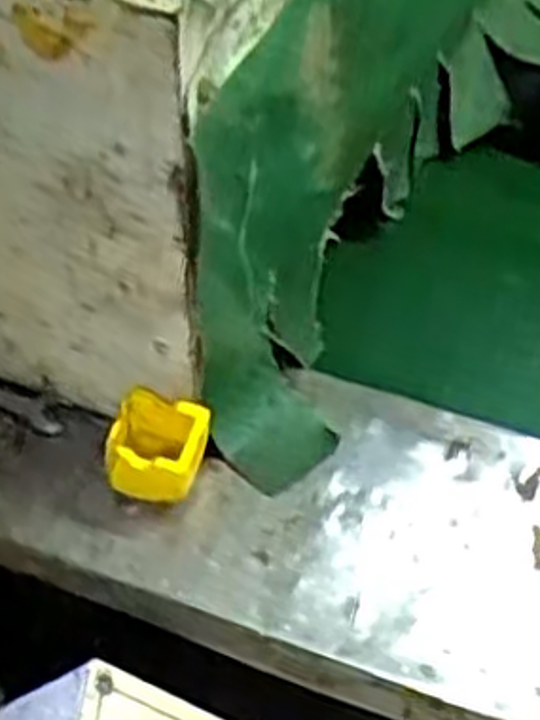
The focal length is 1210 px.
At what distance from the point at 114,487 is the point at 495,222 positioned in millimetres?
468

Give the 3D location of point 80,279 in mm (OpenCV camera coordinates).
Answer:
(-125, -52, 809)

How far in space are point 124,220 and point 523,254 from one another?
47.7 cm

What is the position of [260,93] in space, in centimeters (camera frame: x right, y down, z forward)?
(-0.7, -16.3, 79.4)

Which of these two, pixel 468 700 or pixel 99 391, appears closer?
pixel 468 700

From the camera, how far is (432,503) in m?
0.865

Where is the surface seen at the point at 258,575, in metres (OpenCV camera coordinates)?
(-0.008, 0.147, 0.819)

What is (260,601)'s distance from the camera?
2.634ft

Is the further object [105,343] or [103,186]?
[105,343]

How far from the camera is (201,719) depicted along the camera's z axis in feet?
2.226

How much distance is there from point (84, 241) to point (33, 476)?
0.188 meters

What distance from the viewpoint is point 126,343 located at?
33.03 inches

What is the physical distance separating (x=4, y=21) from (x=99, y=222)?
0.132 metres

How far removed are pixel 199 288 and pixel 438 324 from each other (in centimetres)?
31.6

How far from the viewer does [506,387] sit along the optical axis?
3.406 feet

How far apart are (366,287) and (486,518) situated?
0.273 metres

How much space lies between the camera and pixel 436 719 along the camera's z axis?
77.4cm

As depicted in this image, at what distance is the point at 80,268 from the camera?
31.49 inches

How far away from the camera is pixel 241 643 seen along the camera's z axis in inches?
31.66

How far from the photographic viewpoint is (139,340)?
0.834 meters

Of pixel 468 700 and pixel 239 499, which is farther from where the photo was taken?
pixel 239 499
